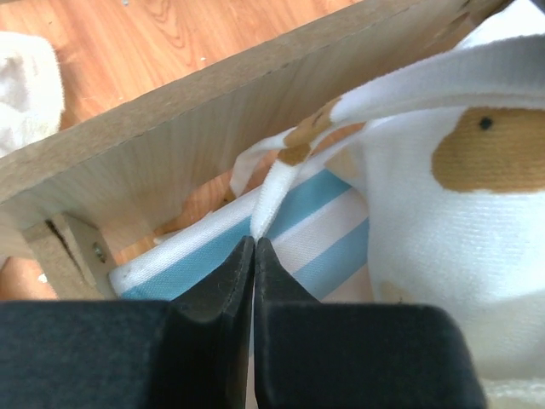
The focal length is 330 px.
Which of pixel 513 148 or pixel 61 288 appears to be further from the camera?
pixel 61 288

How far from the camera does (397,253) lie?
110 mm

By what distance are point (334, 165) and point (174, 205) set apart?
0.328ft

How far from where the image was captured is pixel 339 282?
0.561 feet

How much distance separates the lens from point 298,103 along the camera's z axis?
0.166 meters

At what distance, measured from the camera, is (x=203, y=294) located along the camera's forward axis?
0.083m

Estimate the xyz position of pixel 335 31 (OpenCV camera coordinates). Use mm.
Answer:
(27, -70, 135)

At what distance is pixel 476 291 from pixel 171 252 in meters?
0.112

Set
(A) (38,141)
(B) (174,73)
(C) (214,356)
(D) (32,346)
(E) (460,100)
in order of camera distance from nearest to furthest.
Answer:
(D) (32,346), (C) (214,356), (E) (460,100), (A) (38,141), (B) (174,73)

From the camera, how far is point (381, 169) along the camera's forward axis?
117 mm

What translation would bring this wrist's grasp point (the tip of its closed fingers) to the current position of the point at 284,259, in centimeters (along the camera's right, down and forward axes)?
(1.4, 0.9, 1.6)

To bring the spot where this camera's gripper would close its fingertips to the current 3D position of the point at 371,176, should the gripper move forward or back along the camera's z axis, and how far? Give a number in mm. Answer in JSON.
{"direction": "back", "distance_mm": 26}

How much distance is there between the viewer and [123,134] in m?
0.105

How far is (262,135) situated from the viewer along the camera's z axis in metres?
0.175

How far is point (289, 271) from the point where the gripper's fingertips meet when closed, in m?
0.027

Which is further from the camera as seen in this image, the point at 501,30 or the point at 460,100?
the point at 501,30

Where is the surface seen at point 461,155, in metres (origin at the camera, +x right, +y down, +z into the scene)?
(0.050, -0.012, 0.086)

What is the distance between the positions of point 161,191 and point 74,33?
7.90 inches

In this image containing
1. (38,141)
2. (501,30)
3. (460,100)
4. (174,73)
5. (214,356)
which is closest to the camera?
(214,356)

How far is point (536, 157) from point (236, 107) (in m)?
0.096

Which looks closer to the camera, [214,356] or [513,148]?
[214,356]

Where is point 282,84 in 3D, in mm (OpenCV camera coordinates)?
(5, -48, 137)

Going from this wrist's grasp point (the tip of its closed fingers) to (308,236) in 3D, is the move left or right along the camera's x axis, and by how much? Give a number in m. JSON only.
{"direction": "right", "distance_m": 0.026}

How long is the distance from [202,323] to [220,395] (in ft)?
0.106

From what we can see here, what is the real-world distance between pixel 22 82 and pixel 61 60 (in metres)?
0.052

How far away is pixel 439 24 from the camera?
190 millimetres

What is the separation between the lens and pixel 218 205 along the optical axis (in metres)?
0.258
